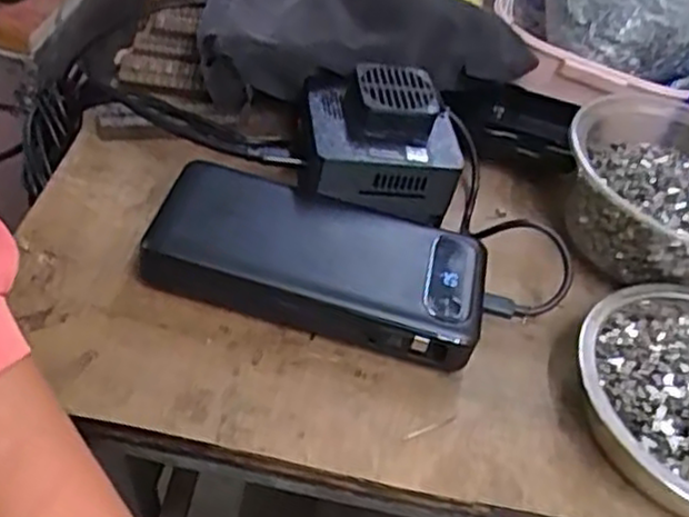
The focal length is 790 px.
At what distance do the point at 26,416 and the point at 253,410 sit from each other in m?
0.096

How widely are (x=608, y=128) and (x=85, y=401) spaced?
1.006 ft

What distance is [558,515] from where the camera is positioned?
0.322m

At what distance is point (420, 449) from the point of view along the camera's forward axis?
1.077 feet

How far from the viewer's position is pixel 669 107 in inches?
17.71

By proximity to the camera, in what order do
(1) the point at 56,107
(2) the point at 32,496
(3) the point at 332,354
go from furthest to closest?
(1) the point at 56,107, (3) the point at 332,354, (2) the point at 32,496

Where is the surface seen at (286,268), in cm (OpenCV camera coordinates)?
(-2.6, 0.5, 35.4)

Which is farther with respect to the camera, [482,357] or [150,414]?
[482,357]

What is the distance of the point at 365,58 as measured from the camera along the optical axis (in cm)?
42.5

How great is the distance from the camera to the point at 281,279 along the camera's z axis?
0.347 meters

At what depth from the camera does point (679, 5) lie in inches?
20.01

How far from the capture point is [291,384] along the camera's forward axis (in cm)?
33.8

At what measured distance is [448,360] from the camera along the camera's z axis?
1.152 ft

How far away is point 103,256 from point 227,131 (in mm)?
99

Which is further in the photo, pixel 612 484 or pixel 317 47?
pixel 317 47

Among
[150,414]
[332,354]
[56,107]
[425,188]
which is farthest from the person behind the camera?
[56,107]

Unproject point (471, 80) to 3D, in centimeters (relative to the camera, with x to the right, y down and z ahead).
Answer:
(7.5, -10.5, 46.8)

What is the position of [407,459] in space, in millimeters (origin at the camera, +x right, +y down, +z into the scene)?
(26, 83, 323)

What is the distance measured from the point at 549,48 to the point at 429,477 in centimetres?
28.3

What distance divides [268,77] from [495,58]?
137 millimetres

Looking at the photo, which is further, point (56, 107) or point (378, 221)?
point (56, 107)

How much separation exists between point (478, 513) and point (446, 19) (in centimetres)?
27.8

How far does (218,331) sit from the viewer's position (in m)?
0.352
